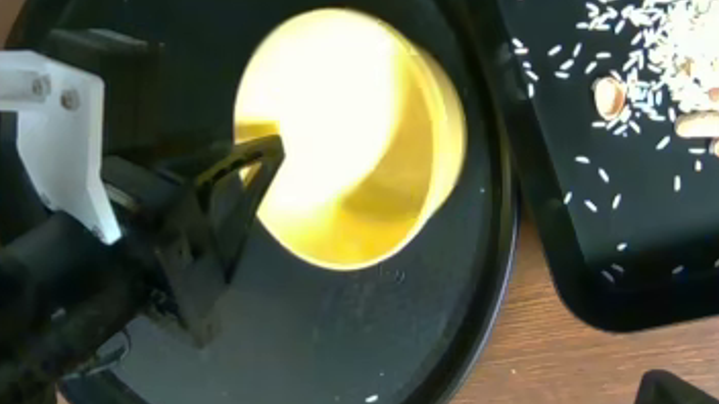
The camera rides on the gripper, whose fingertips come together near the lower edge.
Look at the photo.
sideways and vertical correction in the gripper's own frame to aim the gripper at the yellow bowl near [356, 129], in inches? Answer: 0.3 inches right, then 2.1 inches down
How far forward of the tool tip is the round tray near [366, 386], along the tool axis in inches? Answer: 8.1 inches
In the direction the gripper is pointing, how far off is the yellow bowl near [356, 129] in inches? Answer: 9.4 inches
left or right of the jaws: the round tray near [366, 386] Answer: right
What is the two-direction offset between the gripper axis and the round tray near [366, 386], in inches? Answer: 0.5 inches right, then 7.6 inches down
